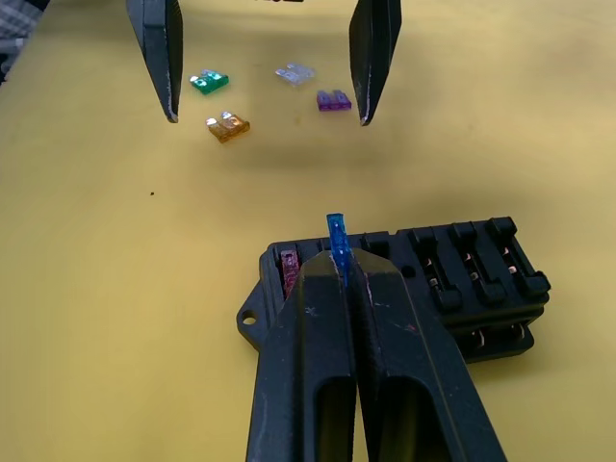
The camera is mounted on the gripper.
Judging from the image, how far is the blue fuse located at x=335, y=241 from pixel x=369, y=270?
approx. 2.4 centimeters
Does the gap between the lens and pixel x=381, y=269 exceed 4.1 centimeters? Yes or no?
yes
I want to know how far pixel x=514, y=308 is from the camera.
approx. 12.5 centimeters
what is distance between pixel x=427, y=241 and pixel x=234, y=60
approx. 17.6 centimeters
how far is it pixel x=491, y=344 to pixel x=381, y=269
approx. 8.0 centimeters
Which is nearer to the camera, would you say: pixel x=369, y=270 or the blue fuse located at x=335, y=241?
pixel x=369, y=270
